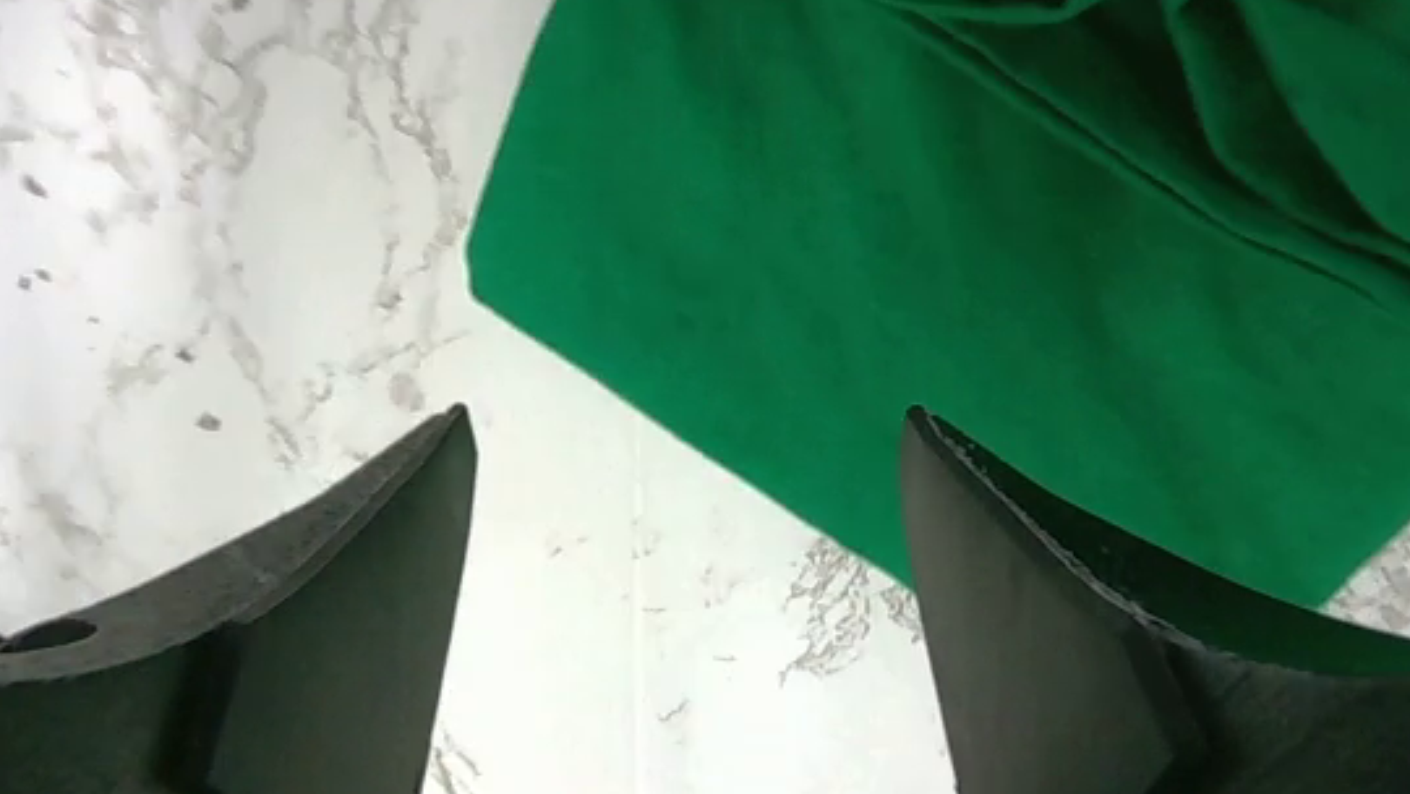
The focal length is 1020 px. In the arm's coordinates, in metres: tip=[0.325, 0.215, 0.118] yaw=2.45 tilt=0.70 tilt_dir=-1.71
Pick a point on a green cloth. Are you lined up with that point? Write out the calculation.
Green cloth: pixel (1035, 58)
Going straight down, the gripper lands at: (847, 285)
Gap right in the image ≈ 0.037 m
Gap up in the image ≈ 0.051 m
Image right, in the arm's axes = (cos(yaw), sin(yaw)) = (cos(2.45), sin(2.45)) = (-0.770, 0.638)
Image up, in the arm's axes = (-sin(yaw), cos(yaw)) = (-0.638, -0.770)
Move = gap right * image right + gap up * image up = 0.037 * (-0.770, 0.638) + 0.051 * (-0.638, -0.770) = (-0.061, -0.016) m
New position = tip + move = (0.325, 0.215) + (-0.061, -0.016) = (0.264, 0.199) m
Length of the move = sqrt((-0.061)^2 + (-0.016)^2) = 0.063 m
Lined up (within 0.02 m)? 0.063 >= 0.02, so no
